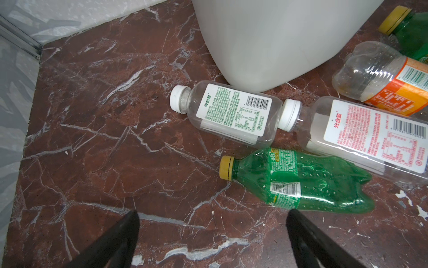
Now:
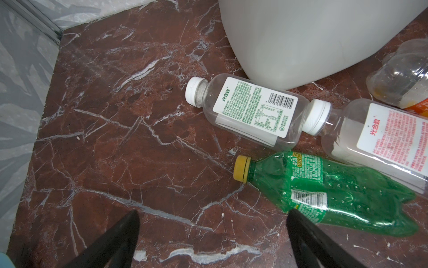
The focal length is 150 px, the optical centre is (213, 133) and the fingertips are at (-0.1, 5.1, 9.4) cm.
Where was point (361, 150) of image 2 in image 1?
[327, 141]
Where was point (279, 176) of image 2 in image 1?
[260, 172]
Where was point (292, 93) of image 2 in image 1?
[267, 95]
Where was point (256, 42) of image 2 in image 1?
[230, 51]
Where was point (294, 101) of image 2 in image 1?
[269, 102]
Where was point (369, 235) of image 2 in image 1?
[341, 216]
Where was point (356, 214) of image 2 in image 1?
[325, 198]
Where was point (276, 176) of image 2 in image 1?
[258, 171]
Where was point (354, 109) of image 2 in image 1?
[321, 106]
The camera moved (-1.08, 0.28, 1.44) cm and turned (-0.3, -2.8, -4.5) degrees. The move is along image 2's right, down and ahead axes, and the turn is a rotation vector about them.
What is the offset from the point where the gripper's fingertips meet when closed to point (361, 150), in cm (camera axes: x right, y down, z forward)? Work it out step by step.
Match in image 1: (327, 141)
Lens distortion: small
With the camera's turn undone = (327, 141) rotated by (0.3, 2.8, 4.5) degrees = (338, 150)
Parallax in x = 338 - 361 = -23 px
Pixels from centre = 338 - 213 = 125 px
Depth = (focal length × move right - pixels from centre × move ahead) / parallax = (150 × (-1.08) - 125 × 1.44) / (-23) = (-162 - 180) / (-23) = -342 / (-23) = 14.9 cm
Right of the camera ≈ 14.7 cm
Down from the camera ≈ 1.5 cm
From the fingertips = (right, down, depth) - fingertips = (14.7, 1.5, 14.9) - (-0.1, 5.1, 9.4) = (14.8, -3.6, 5.5) cm
If I closed now, would that point be between the fingertips? no
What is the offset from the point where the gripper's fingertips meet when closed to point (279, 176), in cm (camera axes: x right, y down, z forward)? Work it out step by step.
Match in image 1: (260, 172)
Lens distortion: small
With the camera's turn undone = (260, 172) rotated by (0.3, 2.8, 4.5) degrees = (265, 176)
Parallax in x = 265 - 279 = -14 px
Pixels from centre = 265 - 213 = 52 px
Depth = (focal length × move right - pixels from centre × move ahead) / parallax = (150 × (-1.08) - 52 × 1.44) / (-14) = (-162 - 74.88) / (-14) = -236.88 / (-14) = 16.9 cm
Right of the camera ≈ 7.5 cm
Down from the camera ≈ 4.6 cm
From the fingertips = (right, down, depth) - fingertips = (7.5, 4.6, 16.9) - (-0.1, 5.1, 9.4) = (7.6, -0.5, 7.5) cm
If I closed now, would that point be between the fingertips? no
